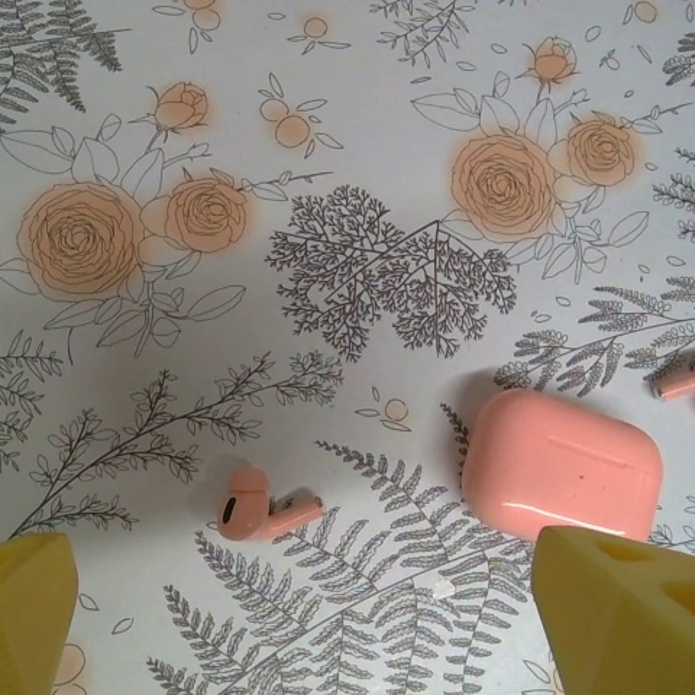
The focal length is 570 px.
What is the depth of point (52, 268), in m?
0.181
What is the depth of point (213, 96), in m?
0.196
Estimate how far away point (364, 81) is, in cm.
20.3
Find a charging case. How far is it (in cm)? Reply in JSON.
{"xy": [550, 462], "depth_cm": 16.6}
